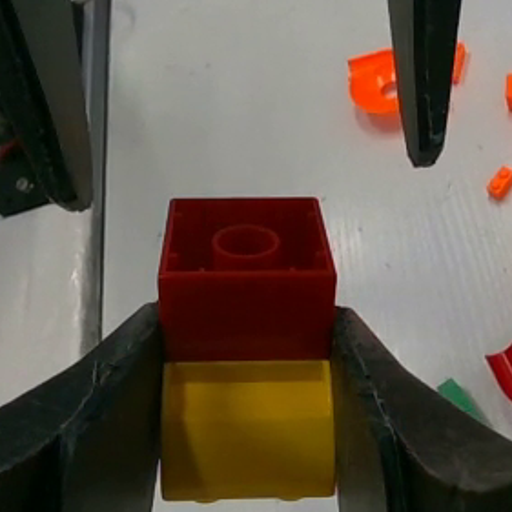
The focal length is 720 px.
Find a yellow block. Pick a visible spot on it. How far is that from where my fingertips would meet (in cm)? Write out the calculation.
Where the fingertips would meet: at (249, 322), depth ≈ 14.9 cm
Yellow block: at (246, 432), depth ≈ 12.7 cm
Ahead = object depth - fingertip depth = 12.7 - 14.9 = -2.2 cm
Right of the fingertips ≈ 0.0 cm
Down from the fingertips ≈ 1.7 cm
Distance = sqrt(ahead^2 + right^2 + down^2) = sqrt((-2.2)^2 + 0.0^2 + 1.7^2) = 2.8 cm
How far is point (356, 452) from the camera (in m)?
0.093
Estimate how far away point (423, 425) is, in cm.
8.5
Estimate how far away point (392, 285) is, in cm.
40.8
